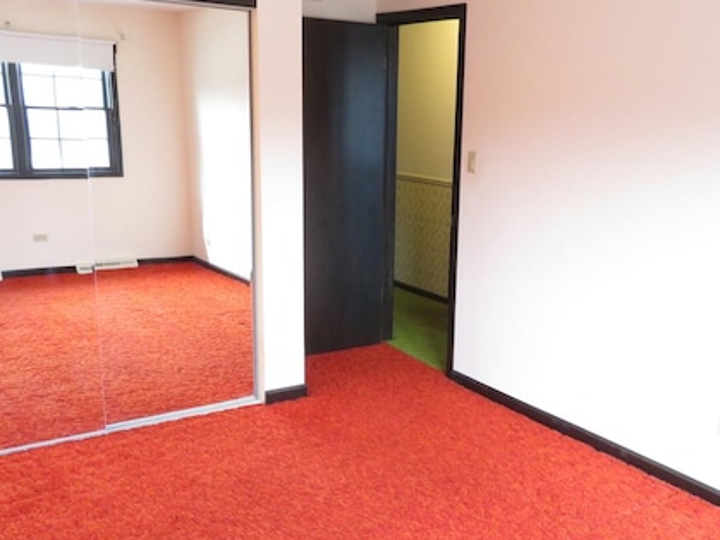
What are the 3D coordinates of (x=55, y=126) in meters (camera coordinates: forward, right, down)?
(3.43, -1.40, -0.66)

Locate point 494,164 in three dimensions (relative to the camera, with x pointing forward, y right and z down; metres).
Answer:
(3.86, 0.74, -0.58)

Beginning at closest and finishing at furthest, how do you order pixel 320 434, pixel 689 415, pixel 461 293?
1. pixel 689 415
2. pixel 320 434
3. pixel 461 293

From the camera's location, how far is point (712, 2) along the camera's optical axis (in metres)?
2.68

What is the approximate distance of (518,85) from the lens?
3643 mm

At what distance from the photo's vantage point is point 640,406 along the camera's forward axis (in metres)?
3.13

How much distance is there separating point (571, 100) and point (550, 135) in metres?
0.20

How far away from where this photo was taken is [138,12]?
11.2 feet

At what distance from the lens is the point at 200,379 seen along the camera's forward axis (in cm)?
395

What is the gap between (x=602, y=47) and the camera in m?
3.16

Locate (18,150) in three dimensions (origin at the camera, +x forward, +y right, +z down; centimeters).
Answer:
(345, -158, -55)

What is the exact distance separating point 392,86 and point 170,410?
7.98ft

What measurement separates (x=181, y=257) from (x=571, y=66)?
2186 mm

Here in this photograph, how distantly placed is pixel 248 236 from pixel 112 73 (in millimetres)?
1022

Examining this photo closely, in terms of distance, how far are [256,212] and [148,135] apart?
649 mm

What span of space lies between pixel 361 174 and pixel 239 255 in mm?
1135

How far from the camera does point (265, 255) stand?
3.83 meters

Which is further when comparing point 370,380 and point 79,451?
point 370,380

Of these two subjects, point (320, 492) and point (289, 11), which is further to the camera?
point (289, 11)

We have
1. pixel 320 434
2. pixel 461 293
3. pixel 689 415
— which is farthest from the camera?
pixel 461 293

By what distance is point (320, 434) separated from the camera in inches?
140

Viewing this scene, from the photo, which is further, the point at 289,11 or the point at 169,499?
the point at 289,11

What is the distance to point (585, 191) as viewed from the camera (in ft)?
10.8
